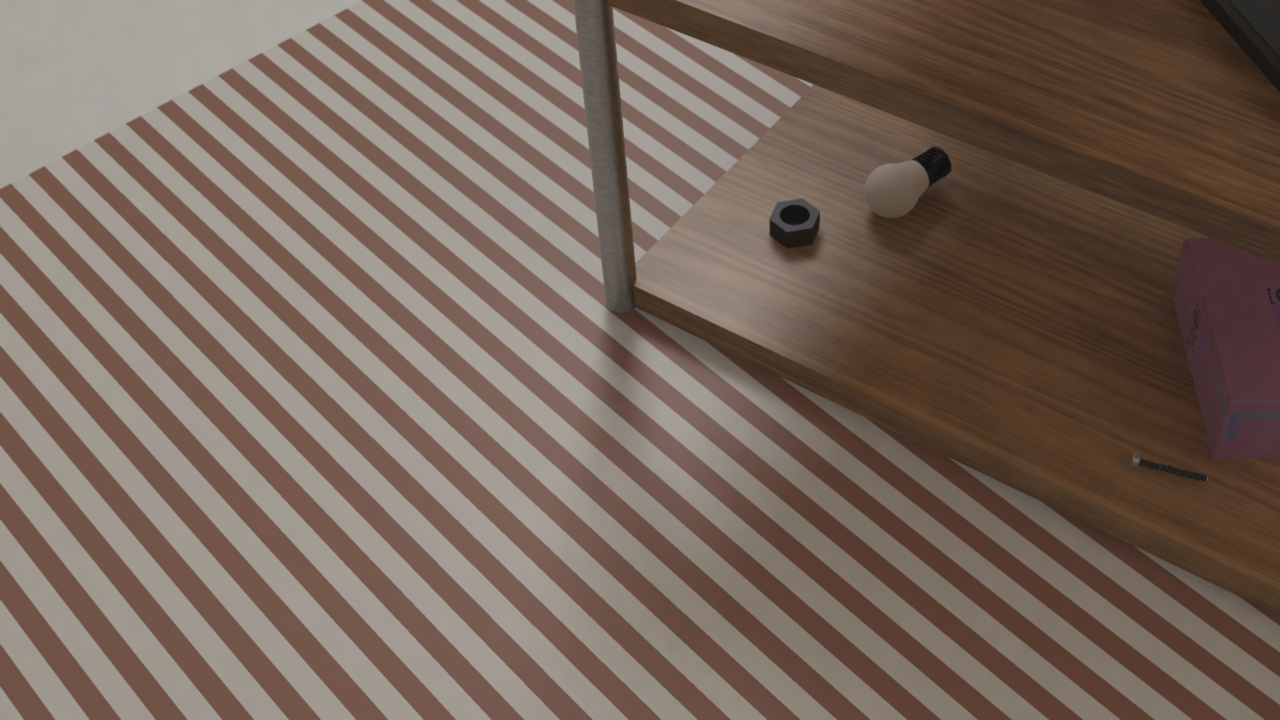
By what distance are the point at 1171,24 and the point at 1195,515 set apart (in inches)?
5.92

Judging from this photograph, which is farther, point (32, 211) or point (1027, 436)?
point (32, 211)

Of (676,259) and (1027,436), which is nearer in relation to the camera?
(1027,436)

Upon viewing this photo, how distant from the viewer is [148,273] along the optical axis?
0.643m

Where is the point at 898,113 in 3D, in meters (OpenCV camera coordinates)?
(0.071, -0.068, 0.472)

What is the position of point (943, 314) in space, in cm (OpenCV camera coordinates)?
(10.4, -1.6, 58.6)

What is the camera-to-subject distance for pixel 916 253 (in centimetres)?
60.7

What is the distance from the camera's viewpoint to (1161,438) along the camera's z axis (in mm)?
544

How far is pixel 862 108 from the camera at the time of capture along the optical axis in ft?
2.175

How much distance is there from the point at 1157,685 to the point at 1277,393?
0.317 ft

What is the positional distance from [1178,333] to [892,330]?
9.5cm

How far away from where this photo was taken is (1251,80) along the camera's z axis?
45.7 centimetres

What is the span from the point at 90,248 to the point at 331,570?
0.629 ft

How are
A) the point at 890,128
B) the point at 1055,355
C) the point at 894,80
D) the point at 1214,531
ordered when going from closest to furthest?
the point at 894,80
the point at 1214,531
the point at 1055,355
the point at 890,128

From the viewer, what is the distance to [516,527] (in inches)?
21.71

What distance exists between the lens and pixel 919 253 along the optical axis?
1.992 feet

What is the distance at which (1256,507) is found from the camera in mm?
523

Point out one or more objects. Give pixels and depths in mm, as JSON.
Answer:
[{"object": "bolt", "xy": [1166, 468], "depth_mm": 531}, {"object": "bulb", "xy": [904, 182], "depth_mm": 607}]
